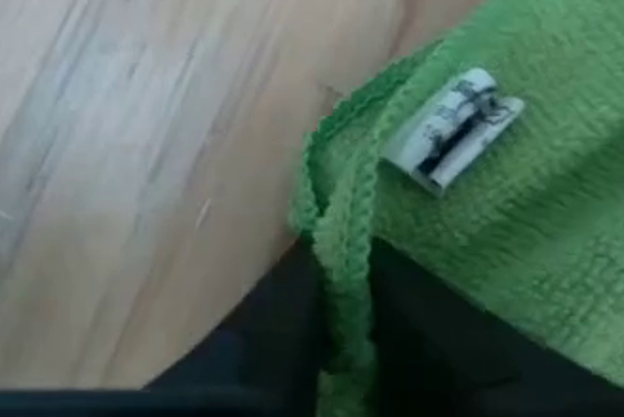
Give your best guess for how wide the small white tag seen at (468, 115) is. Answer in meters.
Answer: 0.012 m
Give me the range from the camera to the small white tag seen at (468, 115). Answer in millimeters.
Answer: The depth is 102 mm.
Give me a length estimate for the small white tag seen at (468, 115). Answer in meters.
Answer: close to 0.021 m
